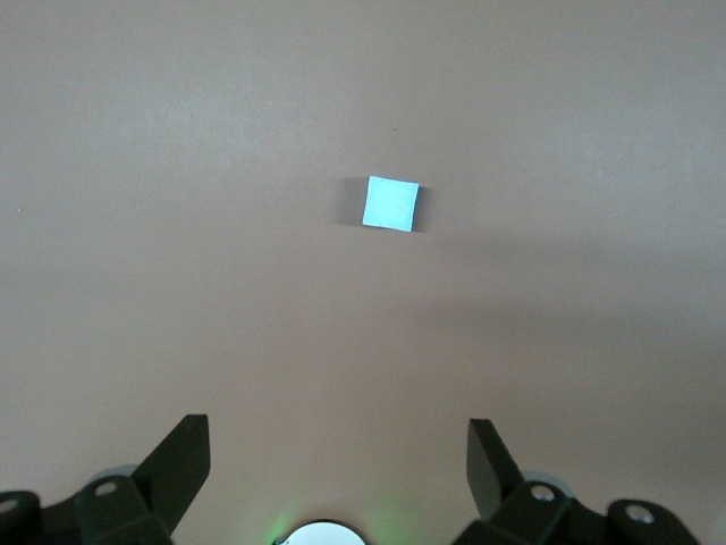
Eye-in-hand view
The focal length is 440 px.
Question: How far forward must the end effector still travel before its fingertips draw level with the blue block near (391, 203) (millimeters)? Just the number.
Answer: 388

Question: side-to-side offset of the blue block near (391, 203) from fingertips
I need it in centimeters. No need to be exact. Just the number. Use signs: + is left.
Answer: -4

